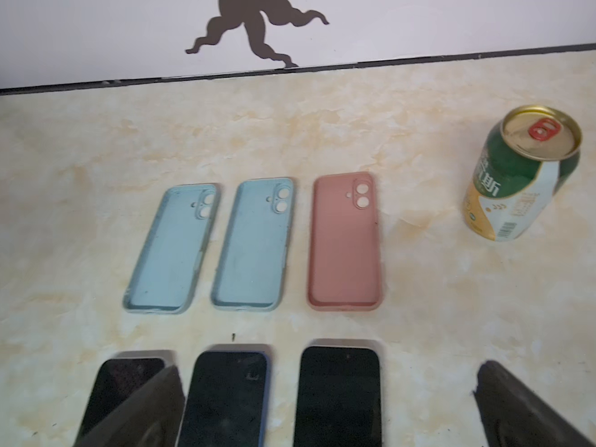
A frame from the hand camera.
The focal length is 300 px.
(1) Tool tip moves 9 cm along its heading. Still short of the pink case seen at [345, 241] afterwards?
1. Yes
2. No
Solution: 1
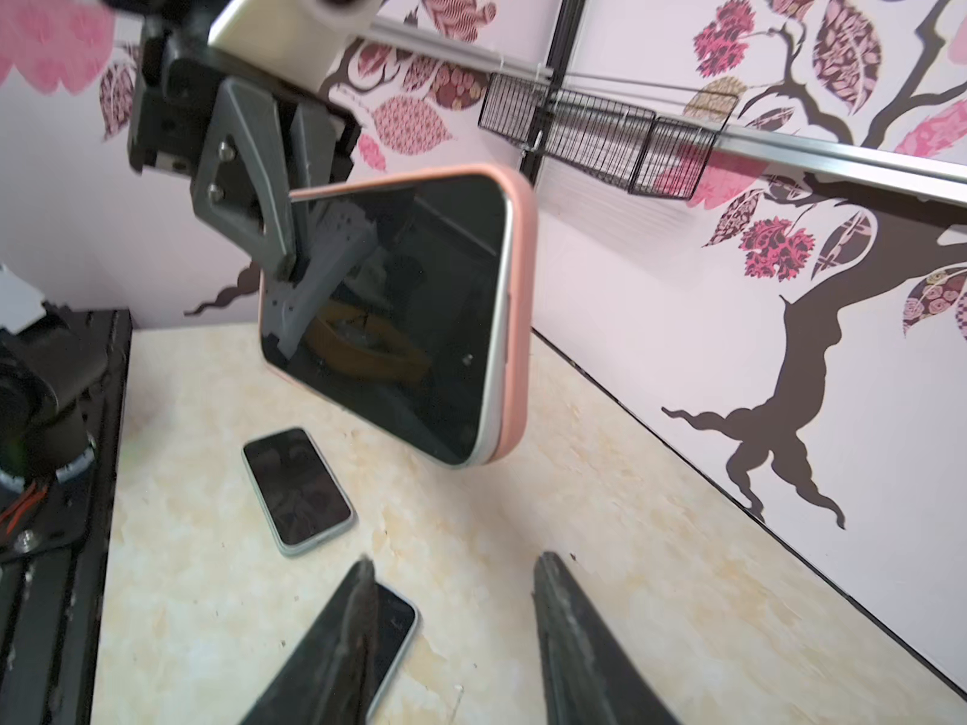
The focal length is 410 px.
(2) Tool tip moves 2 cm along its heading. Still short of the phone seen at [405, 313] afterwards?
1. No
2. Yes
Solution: 2
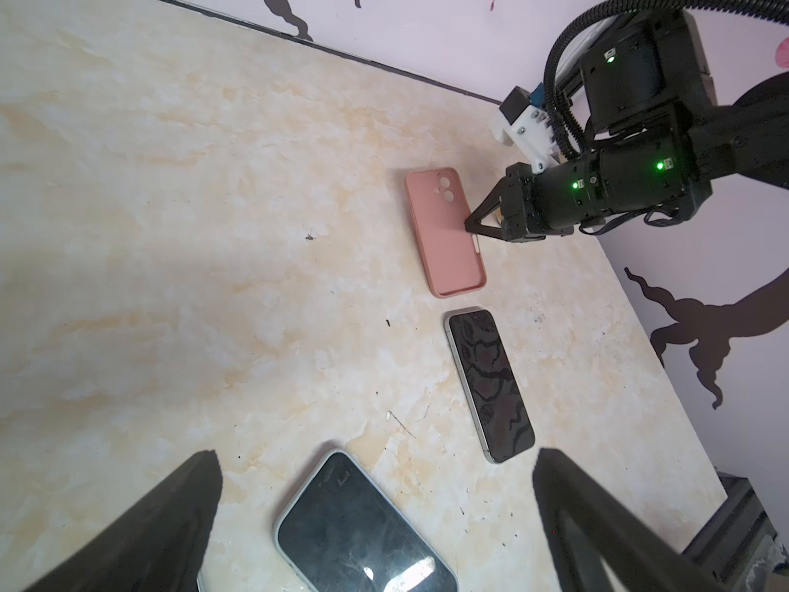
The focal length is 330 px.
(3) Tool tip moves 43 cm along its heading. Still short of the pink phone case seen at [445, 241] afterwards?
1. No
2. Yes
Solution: 1
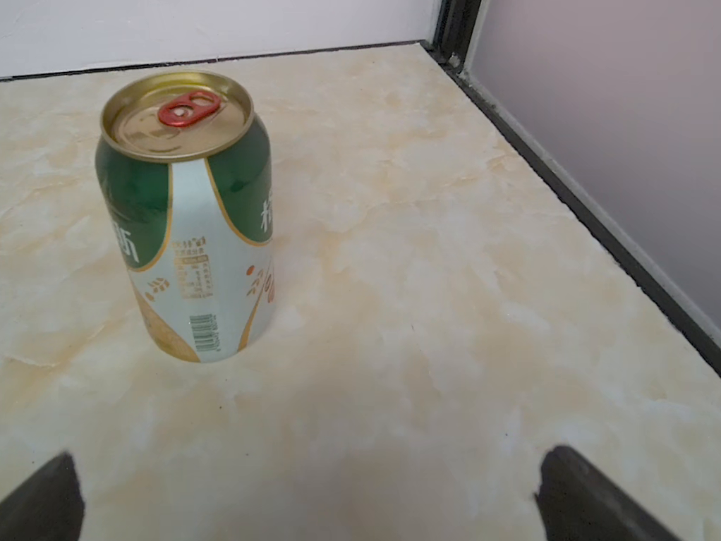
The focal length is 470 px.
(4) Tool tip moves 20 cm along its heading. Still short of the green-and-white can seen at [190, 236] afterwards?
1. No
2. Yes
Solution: 1
